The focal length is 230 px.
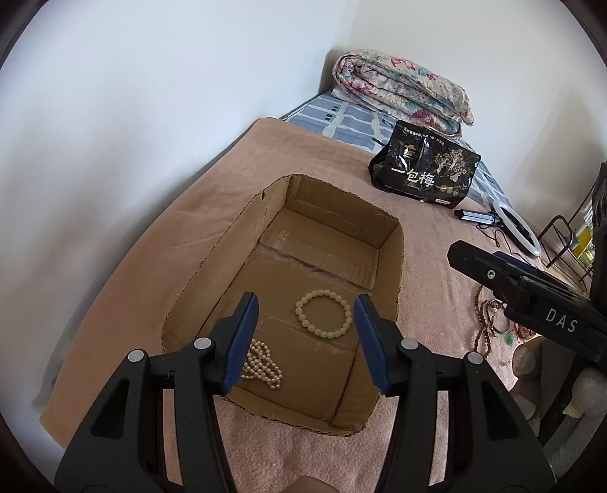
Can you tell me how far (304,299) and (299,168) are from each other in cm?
26.9

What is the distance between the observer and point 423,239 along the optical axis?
378 millimetres

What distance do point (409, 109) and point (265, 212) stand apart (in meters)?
1.03

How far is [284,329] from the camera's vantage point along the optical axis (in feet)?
0.73

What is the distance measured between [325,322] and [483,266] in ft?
0.56

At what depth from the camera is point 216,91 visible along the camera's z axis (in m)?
0.32

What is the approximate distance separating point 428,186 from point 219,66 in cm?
46.6

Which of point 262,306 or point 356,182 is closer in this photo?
point 262,306

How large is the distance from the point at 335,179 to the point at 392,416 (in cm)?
39.5

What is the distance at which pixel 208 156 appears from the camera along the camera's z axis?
39.0 centimetres

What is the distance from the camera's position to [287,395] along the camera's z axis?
18.1 cm

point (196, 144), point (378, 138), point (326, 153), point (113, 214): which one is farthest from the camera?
point (378, 138)

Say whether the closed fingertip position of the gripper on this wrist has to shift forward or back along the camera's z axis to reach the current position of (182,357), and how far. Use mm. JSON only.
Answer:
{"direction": "back", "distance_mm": 68}

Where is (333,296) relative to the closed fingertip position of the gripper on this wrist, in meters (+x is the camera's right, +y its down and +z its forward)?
(0.033, 0.030, 0.128)

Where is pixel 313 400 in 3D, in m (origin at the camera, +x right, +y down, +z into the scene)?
(0.009, 0.152, 0.182)

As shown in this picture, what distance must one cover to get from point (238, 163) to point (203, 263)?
0.870 feet

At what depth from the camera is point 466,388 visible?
0.157ft

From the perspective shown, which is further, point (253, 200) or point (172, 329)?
point (253, 200)

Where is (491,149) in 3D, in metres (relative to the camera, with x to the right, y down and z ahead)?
(1.413, -0.679, 1.242)

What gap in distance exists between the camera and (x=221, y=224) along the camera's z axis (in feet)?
0.99

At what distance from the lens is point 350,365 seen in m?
0.21

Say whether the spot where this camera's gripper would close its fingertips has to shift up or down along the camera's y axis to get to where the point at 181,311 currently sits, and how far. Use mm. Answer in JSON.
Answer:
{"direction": "down", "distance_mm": 25}

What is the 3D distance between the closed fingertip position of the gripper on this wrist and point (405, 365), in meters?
0.07

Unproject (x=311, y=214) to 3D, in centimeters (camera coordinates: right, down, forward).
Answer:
(1.1, -3.5, 33.2)

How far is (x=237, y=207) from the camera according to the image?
32.8cm

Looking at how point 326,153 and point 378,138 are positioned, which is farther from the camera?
point 378,138

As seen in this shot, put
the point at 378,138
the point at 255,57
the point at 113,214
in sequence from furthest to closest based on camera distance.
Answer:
the point at 378,138
the point at 255,57
the point at 113,214
